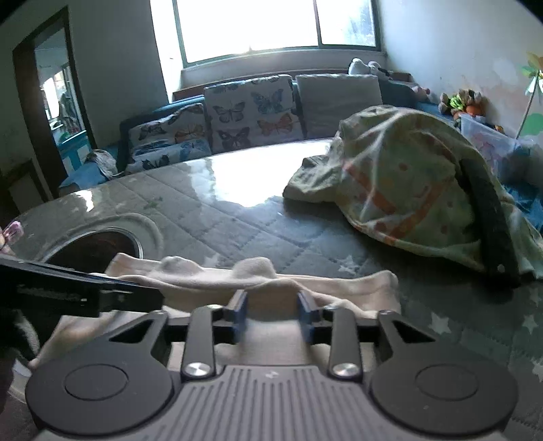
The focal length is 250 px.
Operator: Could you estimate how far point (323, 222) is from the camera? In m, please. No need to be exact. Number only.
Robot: 0.3
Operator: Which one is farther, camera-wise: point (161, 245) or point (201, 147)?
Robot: point (201, 147)
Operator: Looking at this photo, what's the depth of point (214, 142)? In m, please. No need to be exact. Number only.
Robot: 1.6
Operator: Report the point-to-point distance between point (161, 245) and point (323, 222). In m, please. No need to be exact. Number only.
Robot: 0.2
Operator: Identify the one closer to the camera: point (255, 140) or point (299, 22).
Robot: point (255, 140)
